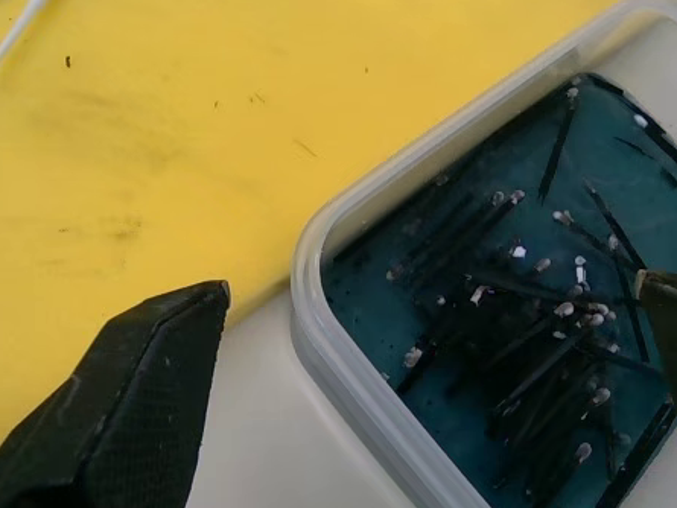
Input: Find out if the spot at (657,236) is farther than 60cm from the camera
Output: No
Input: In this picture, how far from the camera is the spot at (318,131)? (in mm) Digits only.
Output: 214
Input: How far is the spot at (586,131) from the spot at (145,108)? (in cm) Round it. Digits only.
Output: 17
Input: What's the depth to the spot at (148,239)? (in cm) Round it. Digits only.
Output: 19
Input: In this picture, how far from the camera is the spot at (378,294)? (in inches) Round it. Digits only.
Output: 8
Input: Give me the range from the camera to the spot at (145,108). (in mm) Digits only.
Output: 201
